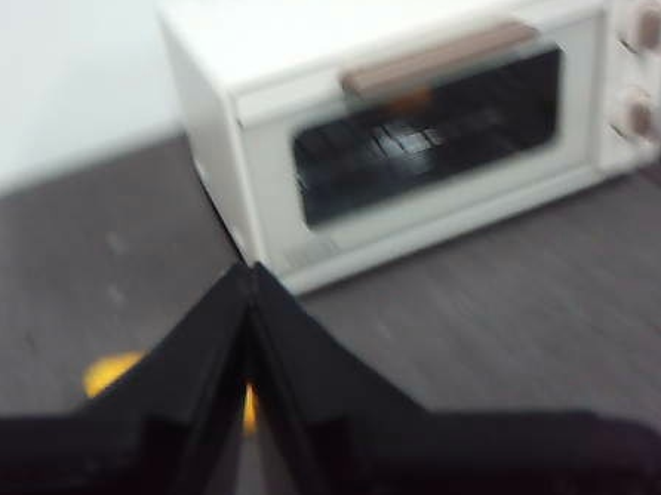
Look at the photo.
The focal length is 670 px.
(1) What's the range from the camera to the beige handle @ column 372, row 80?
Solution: It's roughly 17 inches from the lens.
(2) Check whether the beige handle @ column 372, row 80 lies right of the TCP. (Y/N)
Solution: Y.
